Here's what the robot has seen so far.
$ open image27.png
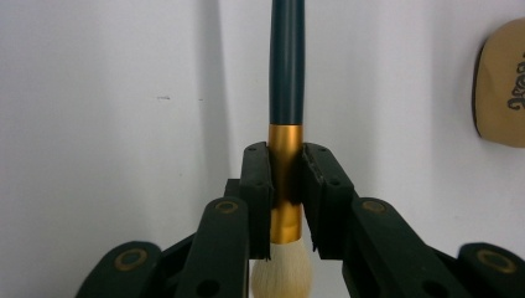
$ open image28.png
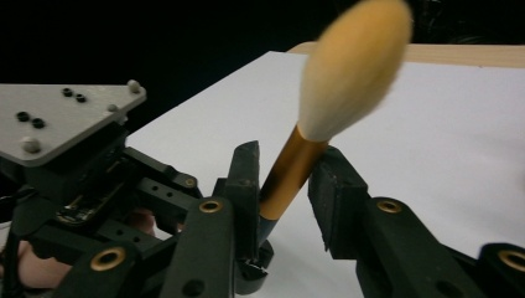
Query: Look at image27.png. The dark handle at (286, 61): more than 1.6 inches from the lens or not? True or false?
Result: true
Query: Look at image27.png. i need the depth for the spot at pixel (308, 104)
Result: 6.2 inches
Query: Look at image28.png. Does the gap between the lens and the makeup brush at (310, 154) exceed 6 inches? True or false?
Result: false
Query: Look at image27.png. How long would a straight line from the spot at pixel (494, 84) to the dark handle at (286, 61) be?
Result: 6.2 inches
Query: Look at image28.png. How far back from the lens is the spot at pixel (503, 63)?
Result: 12.7 inches
